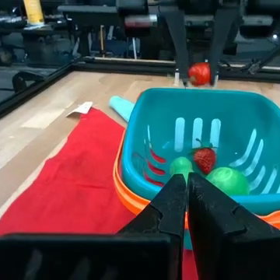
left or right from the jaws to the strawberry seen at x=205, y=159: right
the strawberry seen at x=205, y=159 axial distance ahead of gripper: 20.7 centimetres
